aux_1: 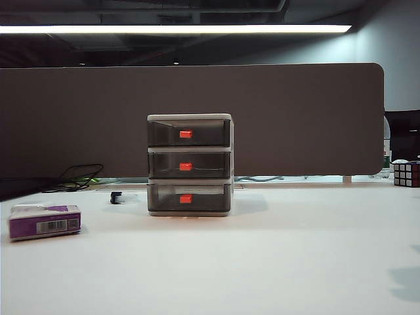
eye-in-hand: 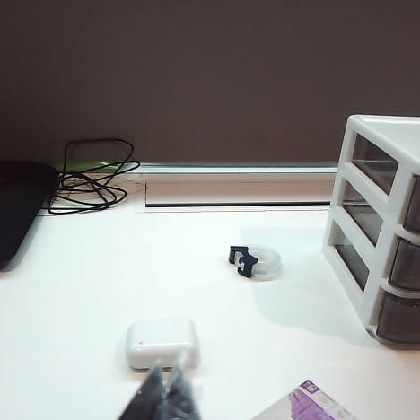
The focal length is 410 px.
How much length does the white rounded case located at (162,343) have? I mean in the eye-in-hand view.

Roughly 5.4cm

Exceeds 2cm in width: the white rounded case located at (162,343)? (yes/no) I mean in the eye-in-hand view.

Yes

